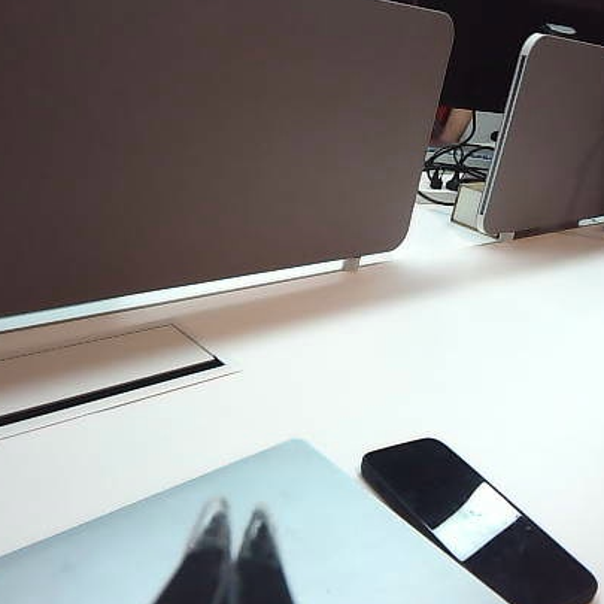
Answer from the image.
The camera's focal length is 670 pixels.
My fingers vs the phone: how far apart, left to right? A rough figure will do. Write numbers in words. right: ninety-two millimetres
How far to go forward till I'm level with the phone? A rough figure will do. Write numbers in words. two hundred ninety-four millimetres
